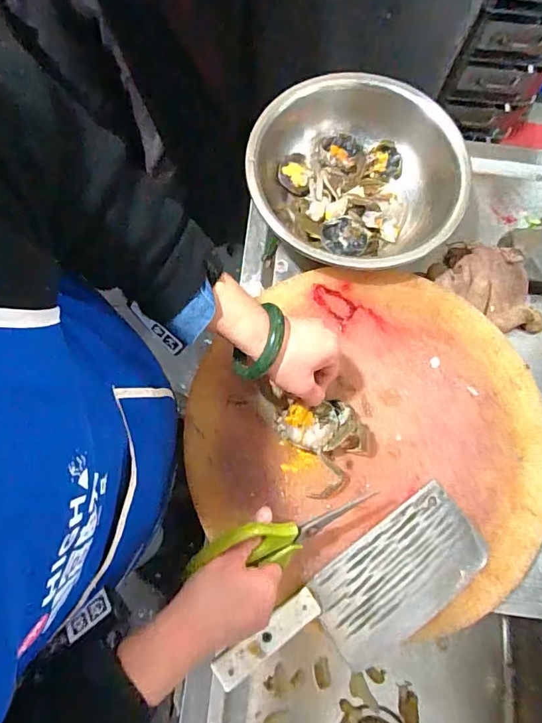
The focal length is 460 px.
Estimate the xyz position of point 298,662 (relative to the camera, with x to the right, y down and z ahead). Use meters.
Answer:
(0.039, 0.457, 0.727)

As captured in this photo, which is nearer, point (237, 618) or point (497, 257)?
point (237, 618)

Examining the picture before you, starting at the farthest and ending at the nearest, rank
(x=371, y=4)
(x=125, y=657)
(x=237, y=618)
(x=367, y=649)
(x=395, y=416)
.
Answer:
(x=371, y=4) → (x=395, y=416) → (x=367, y=649) → (x=237, y=618) → (x=125, y=657)

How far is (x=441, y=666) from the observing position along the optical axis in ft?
2.514

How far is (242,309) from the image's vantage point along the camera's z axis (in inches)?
15.76

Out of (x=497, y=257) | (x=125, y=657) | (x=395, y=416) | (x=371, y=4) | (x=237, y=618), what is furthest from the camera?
(x=371, y=4)

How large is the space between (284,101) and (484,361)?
42.2 cm

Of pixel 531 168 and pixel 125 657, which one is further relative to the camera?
pixel 531 168

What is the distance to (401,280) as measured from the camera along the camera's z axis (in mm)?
585

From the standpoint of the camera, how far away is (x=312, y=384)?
0.454 m

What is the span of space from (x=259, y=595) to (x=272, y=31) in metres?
1.232

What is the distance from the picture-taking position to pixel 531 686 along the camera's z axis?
0.680 m

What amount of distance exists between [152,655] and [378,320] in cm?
41.3

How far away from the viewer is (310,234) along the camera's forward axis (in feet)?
1.966

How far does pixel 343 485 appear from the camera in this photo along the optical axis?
1.698 feet

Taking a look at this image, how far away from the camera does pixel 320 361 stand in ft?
1.492

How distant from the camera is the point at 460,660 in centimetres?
76.1

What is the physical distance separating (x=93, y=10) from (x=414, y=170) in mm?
568

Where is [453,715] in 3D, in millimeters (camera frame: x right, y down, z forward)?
(276, 537, 739)

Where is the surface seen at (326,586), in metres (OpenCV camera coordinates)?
(0.054, 0.227, 0.484)

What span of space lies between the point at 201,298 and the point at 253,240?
0.275 metres
